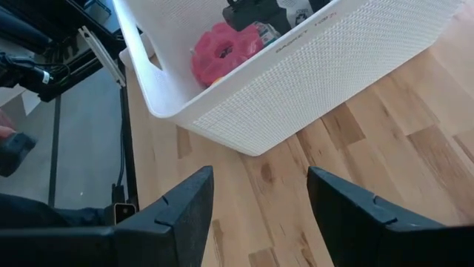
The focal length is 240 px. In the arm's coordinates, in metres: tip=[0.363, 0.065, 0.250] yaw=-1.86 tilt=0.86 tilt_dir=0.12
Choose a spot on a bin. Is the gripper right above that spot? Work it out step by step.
Bin: at (297, 81)
Going straight down, the gripper lands at: (331, 216)
Error right in the picture ~ 0.001 m
Error up in the picture ~ 0.119 m
Picture right, in the arm's axes = (cos(yaw), sin(yaw)) = (cos(-1.86), sin(-1.86)) = (-0.285, -0.958)
Picture up, in the arm's axes = (-sin(yaw), cos(yaw)) = (0.958, -0.285)
Move = error right * picture right + error up * picture up = 0.001 * (-0.285, -0.958) + 0.119 * (0.958, -0.285) = (0.114, -0.035) m
New position = tip + move = (0.363, 0.065) + (0.114, -0.035) = (0.477, 0.030) m
Distance to move = sqrt(0.114**2 + (-0.035)**2) = 0.119 m
Lined up (within 0.02 m)? 0.119 >= 0.02, so no
